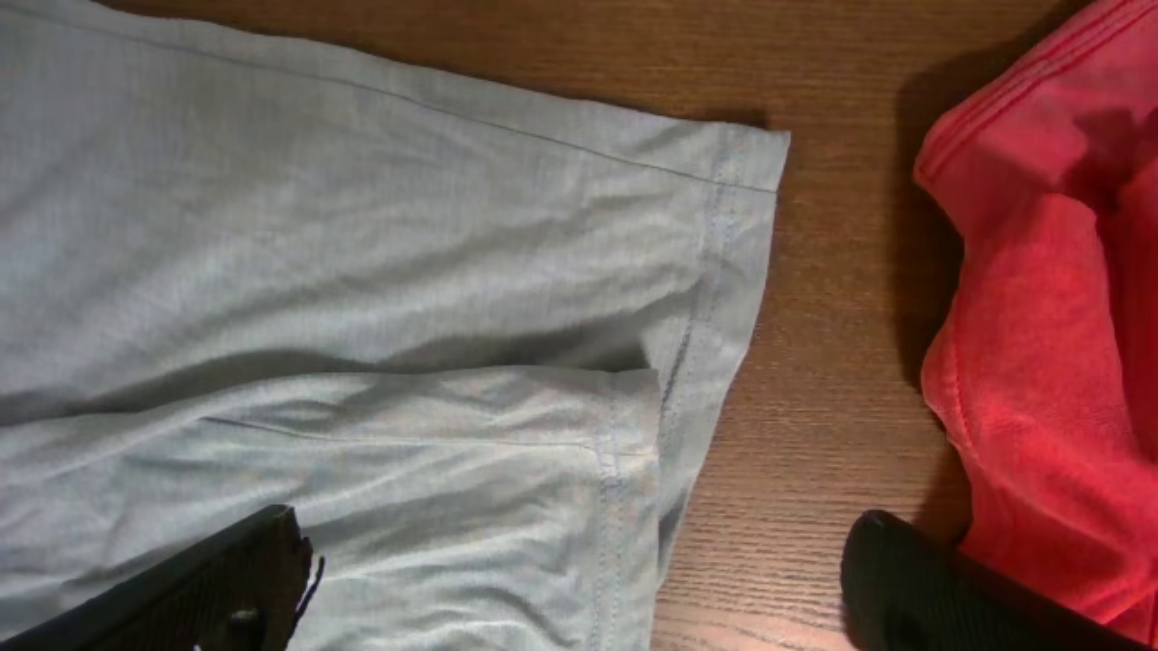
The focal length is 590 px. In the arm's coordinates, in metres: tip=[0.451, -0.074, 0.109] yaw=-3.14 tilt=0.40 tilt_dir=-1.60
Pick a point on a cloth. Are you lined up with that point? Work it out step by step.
Cloth: pixel (384, 277)
Spot straight below the gripper: (570, 416)
Gap right in the image ≈ -0.065 m
Gap up in the image ≈ 0.047 m
Image right, in the arm's axes = (cos(yaw), sin(yaw)) = (cos(-3.14), sin(-3.14)) = (-1.000, -0.002)
Image up, in the arm's axes = (-sin(yaw), cos(yaw)) = (0.002, -1.000)
Move = gap right * image right + gap up * image up = -0.065 * (-1.000, -0.002) + 0.047 * (0.002, -1.000) = (0.065, -0.047) m
Target = tip + move = (0.451, -0.074) + (0.065, -0.047) = (0.516, -0.121) m
Distance to move = sqrt(0.065^2 + (-0.047)^2) = 0.080 m
Lined up (within 0.02 m)? 0.080 >= 0.02, so no
